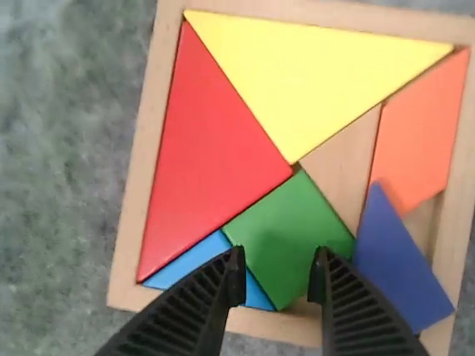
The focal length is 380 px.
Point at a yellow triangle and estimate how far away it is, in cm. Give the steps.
Pixel: (308, 71)
Edges: (302, 156), (319, 27)
Size in pixels = sqrt((319 - 302)**2 + (156 - 27)**2) = 130 px
Real size ~ 4.6 cm
Depth = focal length * real size / size in pixels = 380 * 4.6 / 130 = 13.4 cm
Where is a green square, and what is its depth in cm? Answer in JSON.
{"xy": [287, 229], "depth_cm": 13.3}
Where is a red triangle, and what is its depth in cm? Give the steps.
Pixel: (212, 158)
Edges: (159, 150), (290, 174)
Size in pixels = sqrt((290 - 159)**2 + (174 - 150)**2) = 133 px
Real size ~ 4.9 cm
Depth = focal length * real size / size in pixels = 380 * 4.9 / 133 = 14.0 cm
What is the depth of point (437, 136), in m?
0.129
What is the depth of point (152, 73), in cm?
14.2
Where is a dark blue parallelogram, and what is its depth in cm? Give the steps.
Pixel: (399, 266)
Edges: (362, 216), (430, 326)
Size in pixels = sqrt((430 - 362)**2 + (326 - 216)**2) = 129 px
Real size ~ 4.2 cm
Depth = focal length * real size / size in pixels = 380 * 4.2 / 129 = 12.4 cm
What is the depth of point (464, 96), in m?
0.130
